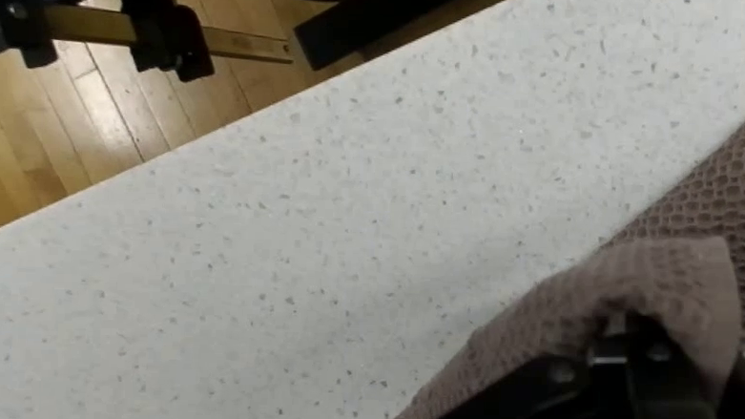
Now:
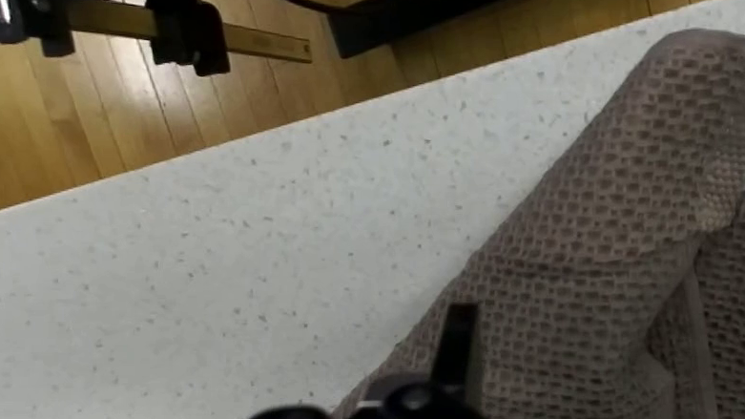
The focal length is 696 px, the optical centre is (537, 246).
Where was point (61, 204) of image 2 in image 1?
[66, 211]
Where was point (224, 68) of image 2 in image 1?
[208, 70]
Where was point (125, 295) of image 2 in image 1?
[143, 297]
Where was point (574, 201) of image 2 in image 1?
moved
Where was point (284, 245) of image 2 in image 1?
[304, 222]
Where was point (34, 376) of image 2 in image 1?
[57, 395]
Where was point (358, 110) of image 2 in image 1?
[365, 70]
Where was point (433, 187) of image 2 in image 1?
[452, 139]
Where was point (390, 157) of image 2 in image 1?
[404, 114]
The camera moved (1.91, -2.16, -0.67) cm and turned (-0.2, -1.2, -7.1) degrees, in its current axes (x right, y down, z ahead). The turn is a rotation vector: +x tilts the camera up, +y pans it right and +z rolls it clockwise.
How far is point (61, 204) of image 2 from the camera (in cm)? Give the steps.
In image 1: (66, 211)
Lens distortion: small
With the camera's turn undone = (66, 211) rotated by (0.2, 1.2, 7.1) degrees = (95, 153)
Parallax in y = 153 - 204 = -51 px
Pixels from centre = 153 - 246 = -93 px
Depth = (focal length * move down - pixels from centre * move ahead) / parallax = (696 * (-2.16) - (-93) * (-0.67)) / (-51) = (-1503.36 - 62.31) / (-51) = -1565.67 / (-51) = 30.7 cm
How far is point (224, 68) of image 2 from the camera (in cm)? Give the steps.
In image 1: (208, 70)
Lens distortion: small
With the camera's turn undone = (208, 70) rotated by (0.2, 1.2, 7.1) degrees = (249, 31)
Parallax in y = 31 - 68 = -37 px
Pixels from centre = 31 - 246 = -215 px
Depth = (focal length * move down - pixels from centre * move ahead) / parallax = (696 * (-2.16) - (-215) * (-0.67)) / (-37) = (-1503.36 - 144.05) / (-37) = -1647.41 / (-37) = 44.5 cm
